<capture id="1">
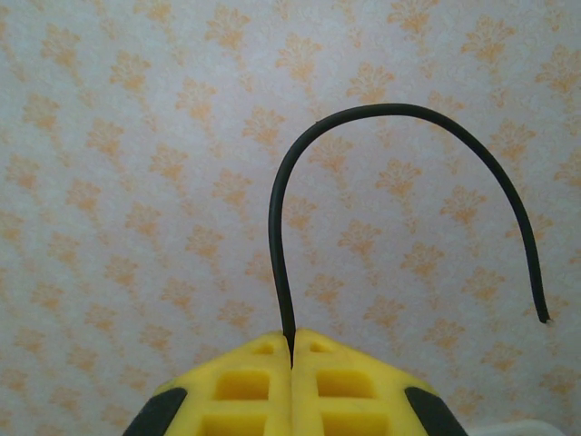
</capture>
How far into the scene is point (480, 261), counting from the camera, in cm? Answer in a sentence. I'd estimate 48.3 centimetres.
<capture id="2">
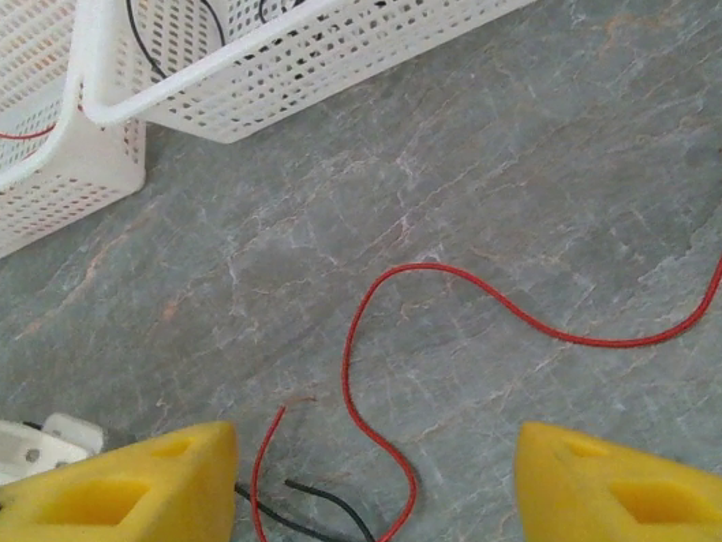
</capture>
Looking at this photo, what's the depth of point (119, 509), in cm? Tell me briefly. Roughly 7.4 centimetres from the viewpoint.
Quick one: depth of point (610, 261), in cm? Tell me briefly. Approximately 27.2 centimetres.
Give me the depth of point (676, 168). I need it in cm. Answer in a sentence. Point (676, 168) sits about 27.0 centimetres away.
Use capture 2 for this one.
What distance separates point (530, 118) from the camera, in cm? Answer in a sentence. Its depth is about 31.8 centimetres.
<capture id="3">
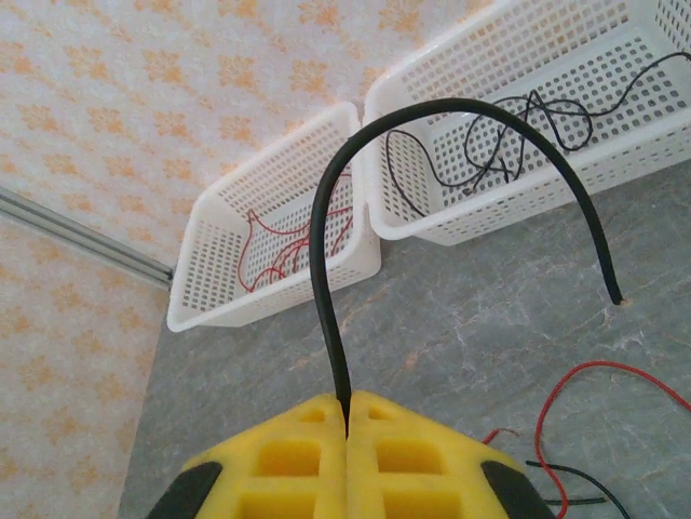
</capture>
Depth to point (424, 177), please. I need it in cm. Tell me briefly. Looks like 54.4 centimetres.
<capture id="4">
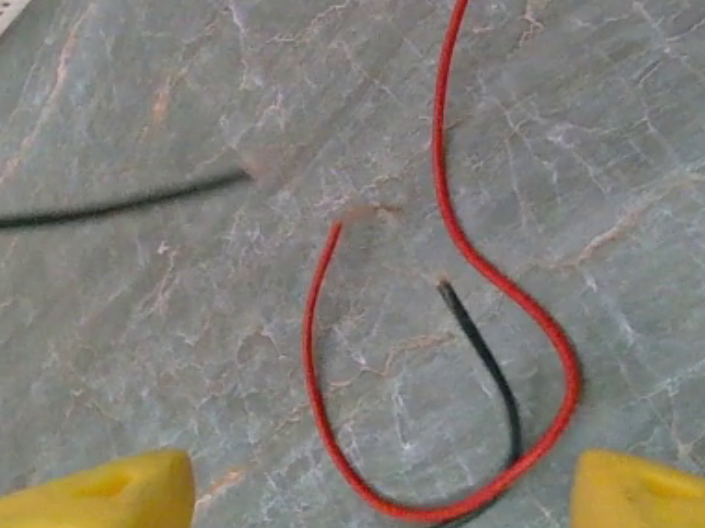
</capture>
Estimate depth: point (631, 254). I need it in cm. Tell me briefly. Close to 17.8 centimetres.
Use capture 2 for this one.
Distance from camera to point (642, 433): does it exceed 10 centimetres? Yes
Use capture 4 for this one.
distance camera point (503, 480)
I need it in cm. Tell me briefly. About 19.6 centimetres from the camera.
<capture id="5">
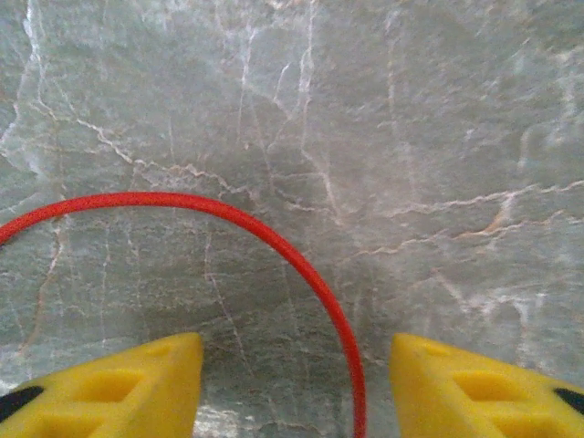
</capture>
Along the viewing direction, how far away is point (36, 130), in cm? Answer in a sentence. The camera is 9.0 centimetres from point (36, 130).
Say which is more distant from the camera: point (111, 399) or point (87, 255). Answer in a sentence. The more distant is point (87, 255).
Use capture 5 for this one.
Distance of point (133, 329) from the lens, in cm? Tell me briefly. 9.6 centimetres or so.
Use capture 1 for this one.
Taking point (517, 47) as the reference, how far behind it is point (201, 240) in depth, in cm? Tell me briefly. About 10.5 centimetres.
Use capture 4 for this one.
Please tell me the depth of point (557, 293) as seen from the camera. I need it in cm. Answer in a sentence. It's 19.1 centimetres away.
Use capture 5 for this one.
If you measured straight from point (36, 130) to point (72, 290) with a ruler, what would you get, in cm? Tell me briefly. About 4.2 centimetres apart.
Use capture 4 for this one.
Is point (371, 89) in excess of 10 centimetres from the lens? Yes
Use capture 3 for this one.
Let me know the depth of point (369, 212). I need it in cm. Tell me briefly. 45.1 centimetres, roughly.
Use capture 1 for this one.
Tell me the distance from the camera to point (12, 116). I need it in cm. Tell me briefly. 49.1 centimetres, roughly.
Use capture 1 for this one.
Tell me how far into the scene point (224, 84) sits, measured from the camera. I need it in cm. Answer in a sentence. It's 45.4 centimetres away.
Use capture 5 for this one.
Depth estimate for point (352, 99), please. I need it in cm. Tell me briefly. 9.8 centimetres from the camera.
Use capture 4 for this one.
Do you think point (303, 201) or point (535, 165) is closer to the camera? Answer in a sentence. Point (535, 165) is the nearer one.
